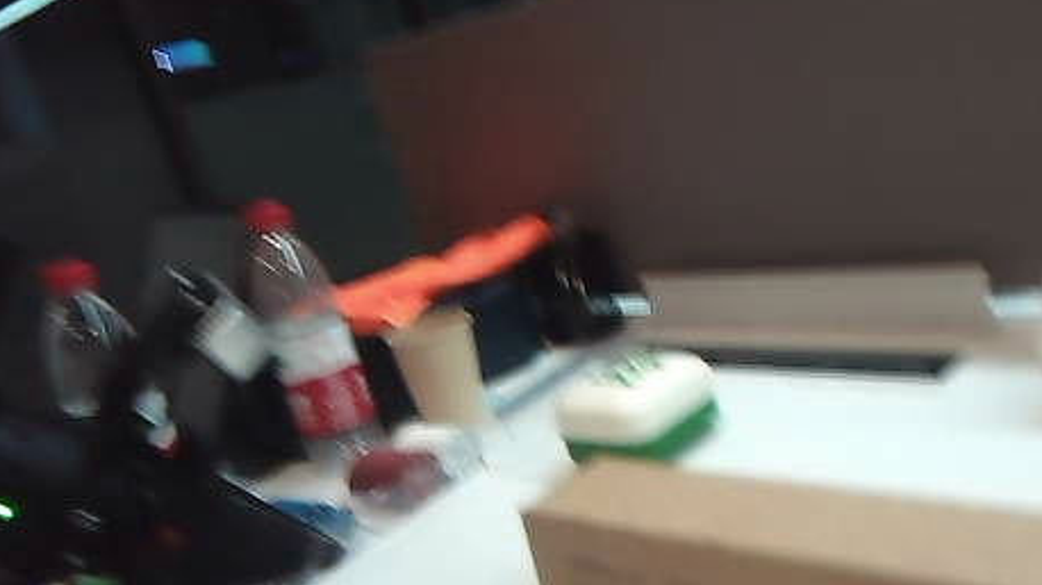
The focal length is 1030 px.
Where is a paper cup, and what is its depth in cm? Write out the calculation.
Position in the image: (435, 353)
Edges: (403, 376), (479, 363)
Size in pixels = √((479 − 403)² + (376 − 363)²) = 77 px
True size ≈ 6.5 cm
Distance = focal length × true size ÷ size in pixels = 1030 × 6.5 ÷ 77 = 86.9 cm
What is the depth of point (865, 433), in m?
0.697
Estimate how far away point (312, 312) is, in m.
0.835
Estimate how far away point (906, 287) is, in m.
0.845
